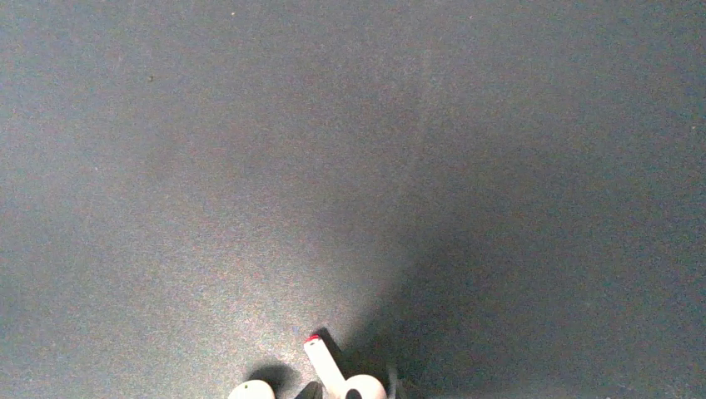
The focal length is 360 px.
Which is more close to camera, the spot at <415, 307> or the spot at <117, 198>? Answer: spot at <415, 307>
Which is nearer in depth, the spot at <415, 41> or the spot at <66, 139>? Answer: spot at <415, 41>
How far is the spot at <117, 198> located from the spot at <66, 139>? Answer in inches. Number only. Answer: 1.3
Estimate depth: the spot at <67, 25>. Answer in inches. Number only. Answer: 5.5
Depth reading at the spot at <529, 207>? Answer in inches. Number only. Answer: 4.0
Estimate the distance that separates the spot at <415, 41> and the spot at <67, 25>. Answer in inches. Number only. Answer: 5.3
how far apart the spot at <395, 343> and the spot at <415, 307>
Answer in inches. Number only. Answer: 0.5
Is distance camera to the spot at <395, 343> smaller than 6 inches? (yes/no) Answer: yes
